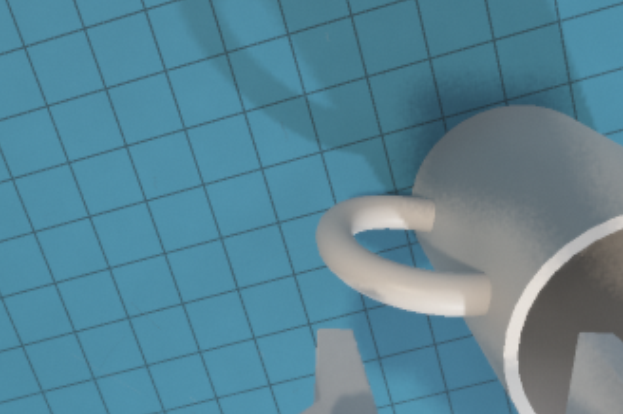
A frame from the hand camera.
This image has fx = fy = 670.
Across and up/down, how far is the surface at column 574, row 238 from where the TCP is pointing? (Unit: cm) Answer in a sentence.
It needs 2.8 cm to the right and 2.0 cm up.

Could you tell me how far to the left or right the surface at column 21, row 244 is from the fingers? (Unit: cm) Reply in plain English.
Roughly 11.3 cm to the left for the surface at column 21, row 244.

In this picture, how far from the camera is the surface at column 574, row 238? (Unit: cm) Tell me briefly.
Roughly 13.8 cm from the viewpoint.

